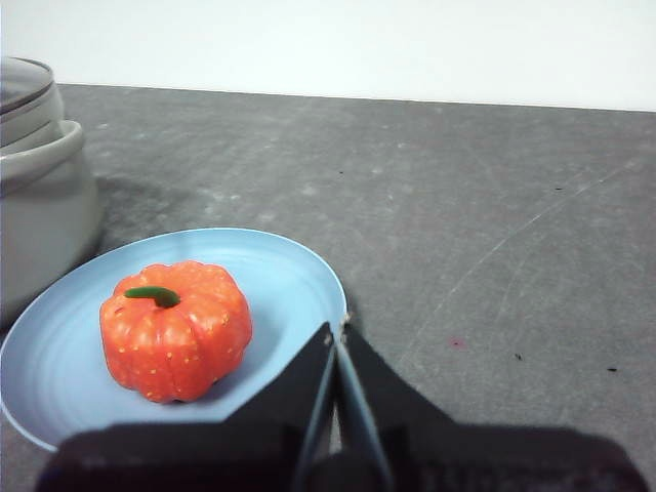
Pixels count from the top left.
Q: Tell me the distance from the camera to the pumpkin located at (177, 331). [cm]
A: Approx. 23.2 cm
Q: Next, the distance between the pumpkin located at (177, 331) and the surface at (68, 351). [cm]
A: Approx. 10.5 cm
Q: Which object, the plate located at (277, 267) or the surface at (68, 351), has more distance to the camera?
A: The plate located at (277, 267)
